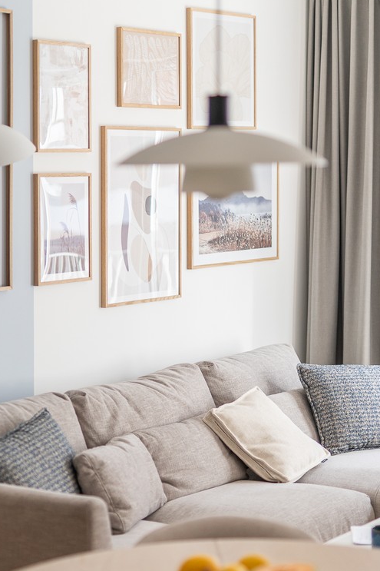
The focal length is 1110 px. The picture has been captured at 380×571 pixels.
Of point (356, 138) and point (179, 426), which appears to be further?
point (356, 138)

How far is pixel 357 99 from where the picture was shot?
19.0 ft

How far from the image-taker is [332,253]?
5.83m

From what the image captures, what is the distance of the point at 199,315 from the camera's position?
5217mm

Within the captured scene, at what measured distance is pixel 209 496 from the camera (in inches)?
163

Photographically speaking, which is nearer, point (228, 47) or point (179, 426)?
point (179, 426)

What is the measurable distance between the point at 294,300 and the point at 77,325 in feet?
5.73

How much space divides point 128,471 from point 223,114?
2033mm

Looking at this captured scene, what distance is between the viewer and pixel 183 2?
5.04 m

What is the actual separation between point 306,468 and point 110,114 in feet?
5.48

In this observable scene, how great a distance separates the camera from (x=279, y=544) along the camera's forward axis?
243 cm

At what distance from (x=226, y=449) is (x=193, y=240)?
3.58 feet

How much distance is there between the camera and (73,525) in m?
3.11

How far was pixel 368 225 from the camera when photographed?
18.6ft

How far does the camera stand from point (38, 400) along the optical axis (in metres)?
4.01

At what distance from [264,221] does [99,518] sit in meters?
2.76

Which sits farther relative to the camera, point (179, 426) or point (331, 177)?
point (331, 177)

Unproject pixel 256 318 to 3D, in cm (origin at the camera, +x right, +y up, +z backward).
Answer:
(34, -17, -561)

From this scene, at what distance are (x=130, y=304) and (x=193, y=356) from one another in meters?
0.54

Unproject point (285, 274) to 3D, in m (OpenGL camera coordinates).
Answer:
(0.50, 0.06, -5.85)

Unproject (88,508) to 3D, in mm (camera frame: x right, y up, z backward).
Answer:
(-284, -625, -3094)
